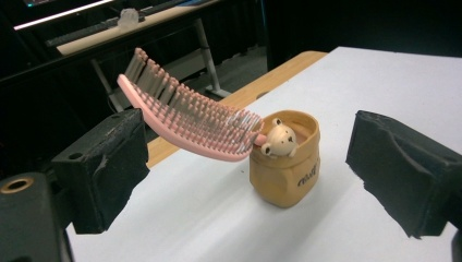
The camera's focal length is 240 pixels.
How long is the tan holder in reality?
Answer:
around 4.3 inches
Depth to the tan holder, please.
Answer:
around 9.0 inches
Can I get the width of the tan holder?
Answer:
around 3.0 inches
